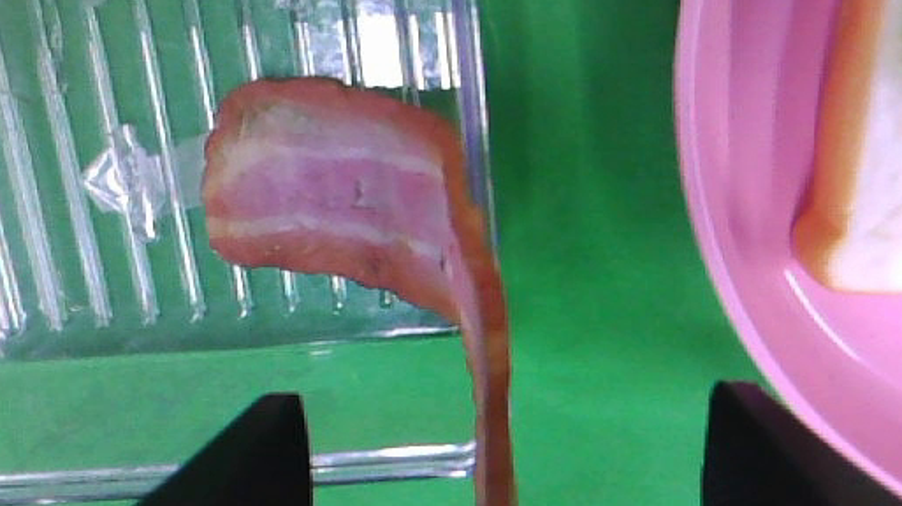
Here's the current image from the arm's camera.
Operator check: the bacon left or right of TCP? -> left
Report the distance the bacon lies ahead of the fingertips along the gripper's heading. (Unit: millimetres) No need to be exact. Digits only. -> 76
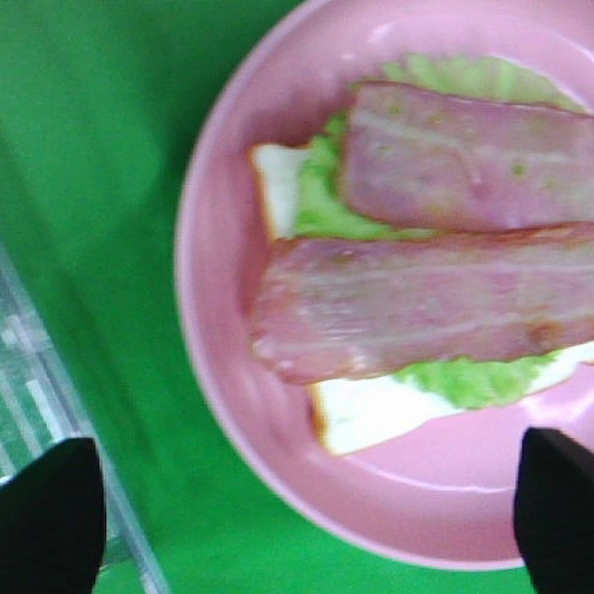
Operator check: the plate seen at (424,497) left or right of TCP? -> right
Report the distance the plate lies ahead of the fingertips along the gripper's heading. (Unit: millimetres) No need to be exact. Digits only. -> 110
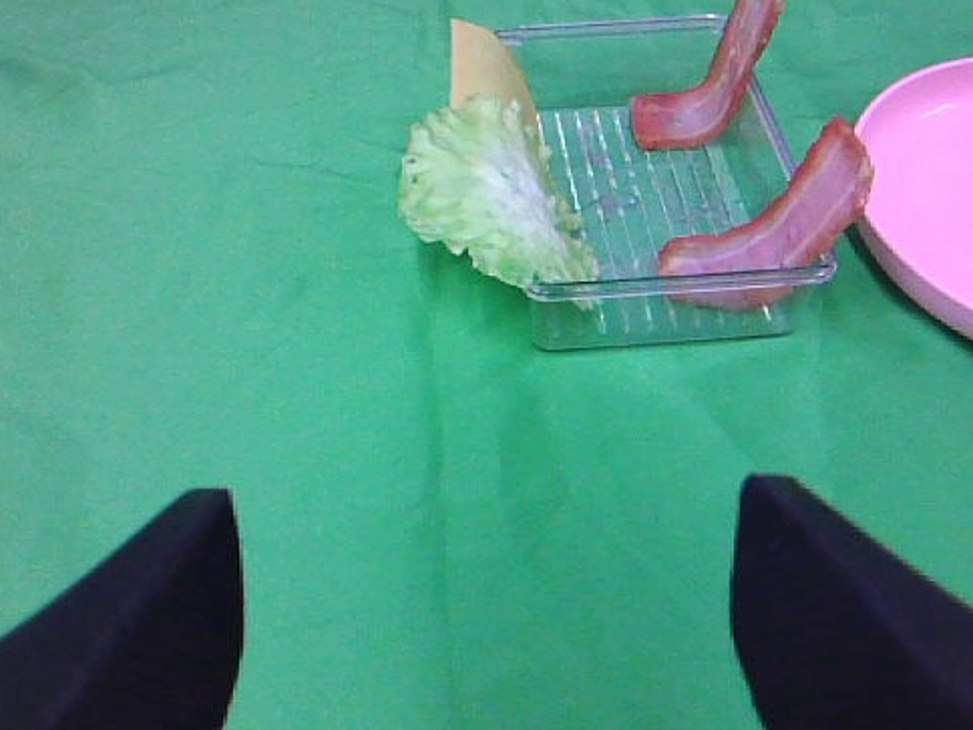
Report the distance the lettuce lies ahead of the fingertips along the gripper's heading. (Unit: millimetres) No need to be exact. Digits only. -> 320
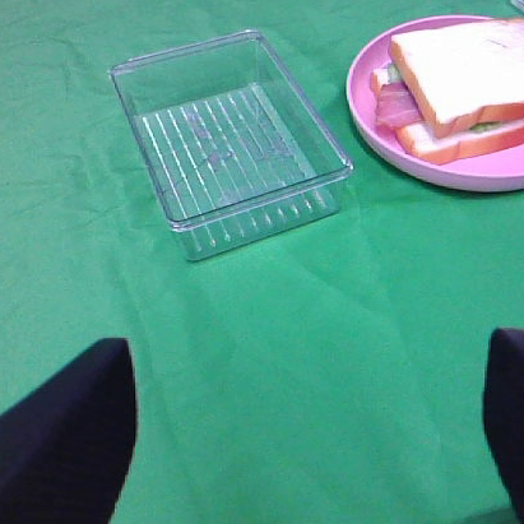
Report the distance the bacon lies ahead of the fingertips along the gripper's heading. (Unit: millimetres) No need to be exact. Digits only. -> 402
